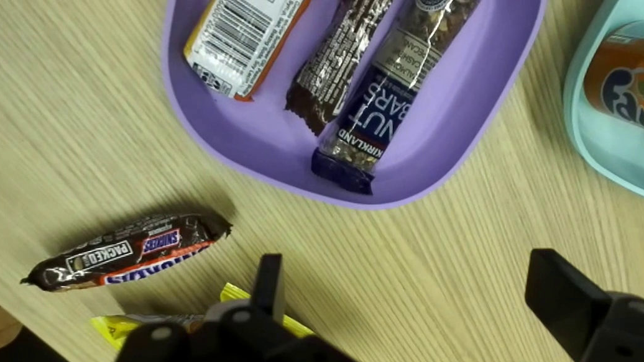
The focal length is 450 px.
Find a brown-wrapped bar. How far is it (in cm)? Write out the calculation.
Position in the image: (334, 62)
Edge pixels: (316, 49), (356, 68)
Apparent size = sqrt((356 - 316)^2 + (68 - 49)^2) = 44 px
True size: about 2.3 cm
Distance from the camera = focal length * true size / apparent size = 450 * 2.3 / 44 = 23.5 cm
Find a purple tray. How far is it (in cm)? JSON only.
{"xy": [267, 146], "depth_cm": 27.9}
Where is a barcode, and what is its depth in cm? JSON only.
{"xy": [242, 46], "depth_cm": 22.9}
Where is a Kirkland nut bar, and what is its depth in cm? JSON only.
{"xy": [375, 112], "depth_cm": 25.7}
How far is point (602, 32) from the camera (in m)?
0.249
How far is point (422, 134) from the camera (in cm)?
29.3
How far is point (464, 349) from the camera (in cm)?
38.8
